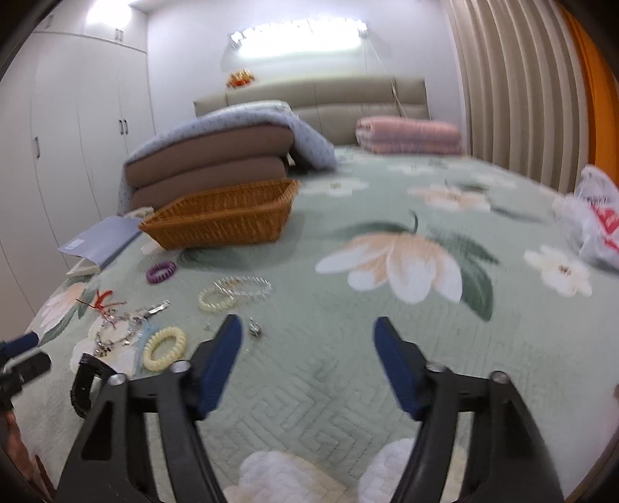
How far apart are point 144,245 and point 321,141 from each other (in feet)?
2.082

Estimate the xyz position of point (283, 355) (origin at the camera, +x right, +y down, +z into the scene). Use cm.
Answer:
(-2.1, 7.9, 18.1)

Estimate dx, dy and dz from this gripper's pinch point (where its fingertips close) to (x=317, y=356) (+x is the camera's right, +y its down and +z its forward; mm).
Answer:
(6, 42, 48)

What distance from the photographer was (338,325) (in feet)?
0.665

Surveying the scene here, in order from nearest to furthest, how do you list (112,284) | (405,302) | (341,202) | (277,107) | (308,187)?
(405,302) < (112,284) < (341,202) < (308,187) < (277,107)

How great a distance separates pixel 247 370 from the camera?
6.70 inches

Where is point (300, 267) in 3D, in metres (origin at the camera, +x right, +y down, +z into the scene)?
(-0.011, 0.012, 0.292)

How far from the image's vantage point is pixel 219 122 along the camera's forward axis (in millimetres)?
647

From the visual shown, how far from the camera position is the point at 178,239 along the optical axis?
0.363 metres

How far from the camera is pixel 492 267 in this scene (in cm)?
23.4

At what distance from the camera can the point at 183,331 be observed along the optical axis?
0.212 metres

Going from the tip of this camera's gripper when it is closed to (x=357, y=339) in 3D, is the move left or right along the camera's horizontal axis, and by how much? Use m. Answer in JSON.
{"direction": "right", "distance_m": 0.039}

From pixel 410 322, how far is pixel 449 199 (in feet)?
1.313

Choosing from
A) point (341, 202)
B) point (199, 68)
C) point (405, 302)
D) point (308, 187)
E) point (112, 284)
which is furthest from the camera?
point (199, 68)

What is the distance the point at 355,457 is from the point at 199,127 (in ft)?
2.836

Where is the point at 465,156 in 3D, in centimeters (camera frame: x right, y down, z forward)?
(99.0, -64.3, 116.5)

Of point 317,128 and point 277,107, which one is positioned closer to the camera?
point 277,107

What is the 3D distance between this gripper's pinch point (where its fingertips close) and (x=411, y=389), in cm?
7.2

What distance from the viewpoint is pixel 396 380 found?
7.8 cm

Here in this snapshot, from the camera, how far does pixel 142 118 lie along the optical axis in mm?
1416

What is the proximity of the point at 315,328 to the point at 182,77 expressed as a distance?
2353 millimetres

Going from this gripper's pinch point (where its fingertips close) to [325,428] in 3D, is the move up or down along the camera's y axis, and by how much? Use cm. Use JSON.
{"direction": "down", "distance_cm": 7.3}

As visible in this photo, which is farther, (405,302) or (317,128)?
(317,128)

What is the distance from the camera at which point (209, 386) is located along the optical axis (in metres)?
0.068

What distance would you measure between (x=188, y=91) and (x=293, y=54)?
3.137 feet

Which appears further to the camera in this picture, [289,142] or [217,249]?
[289,142]

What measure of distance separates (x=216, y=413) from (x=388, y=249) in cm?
26.9
